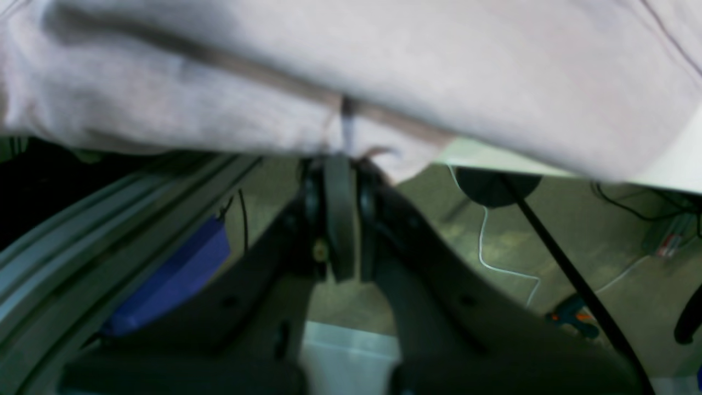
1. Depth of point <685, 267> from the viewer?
About 933 mm.
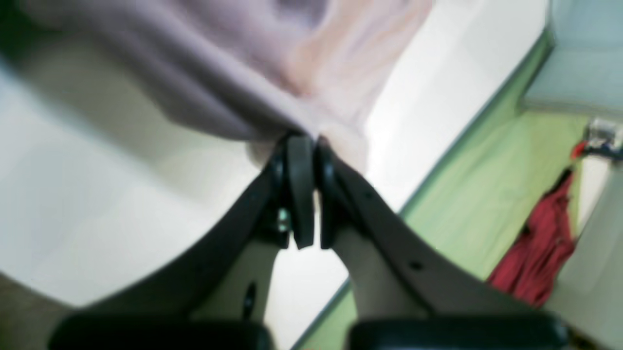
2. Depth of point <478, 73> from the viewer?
About 310 mm.
